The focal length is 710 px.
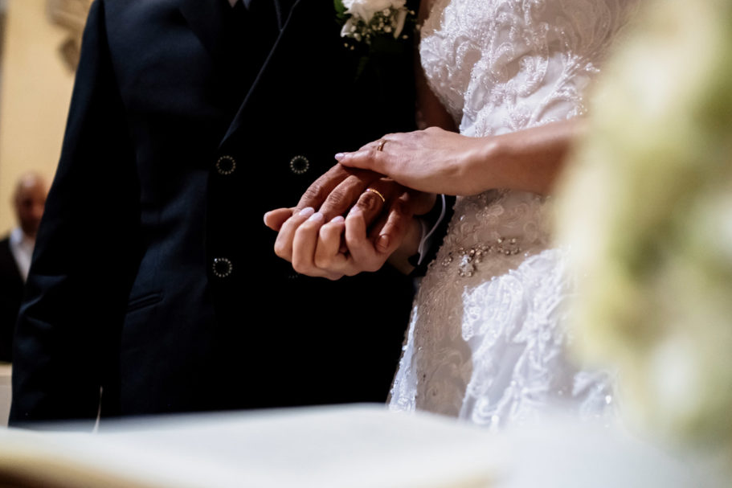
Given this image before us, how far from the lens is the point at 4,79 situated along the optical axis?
16.1 feet

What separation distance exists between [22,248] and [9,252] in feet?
0.25

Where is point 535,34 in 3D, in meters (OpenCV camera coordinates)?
(0.21, -0.26, 0.89)

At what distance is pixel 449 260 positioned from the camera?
959 millimetres

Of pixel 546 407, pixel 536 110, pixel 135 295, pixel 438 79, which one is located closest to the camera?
pixel 546 407

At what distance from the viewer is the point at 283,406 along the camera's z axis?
1188mm

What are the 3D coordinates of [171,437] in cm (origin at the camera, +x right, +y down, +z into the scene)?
(-8, 8, 29)

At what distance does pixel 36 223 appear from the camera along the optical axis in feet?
15.0

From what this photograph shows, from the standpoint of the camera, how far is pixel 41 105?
501 centimetres

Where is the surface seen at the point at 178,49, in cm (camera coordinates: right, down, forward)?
(-34, -35, 130)

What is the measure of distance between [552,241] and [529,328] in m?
0.11

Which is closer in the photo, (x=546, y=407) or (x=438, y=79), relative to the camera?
(x=546, y=407)

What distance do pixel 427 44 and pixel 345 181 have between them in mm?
255

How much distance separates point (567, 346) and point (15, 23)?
5.15 m

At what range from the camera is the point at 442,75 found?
1030 mm

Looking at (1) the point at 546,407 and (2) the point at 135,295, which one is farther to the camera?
(2) the point at 135,295

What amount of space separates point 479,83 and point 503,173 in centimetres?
19

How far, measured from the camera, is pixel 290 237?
867 mm

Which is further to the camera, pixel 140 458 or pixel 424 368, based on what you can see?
pixel 424 368

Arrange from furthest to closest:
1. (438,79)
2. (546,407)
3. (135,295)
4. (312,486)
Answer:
(135,295) > (438,79) > (546,407) > (312,486)

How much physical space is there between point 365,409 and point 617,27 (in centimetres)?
68

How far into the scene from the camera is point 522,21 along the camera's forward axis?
2.94 ft

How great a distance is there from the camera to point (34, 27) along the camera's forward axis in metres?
4.90
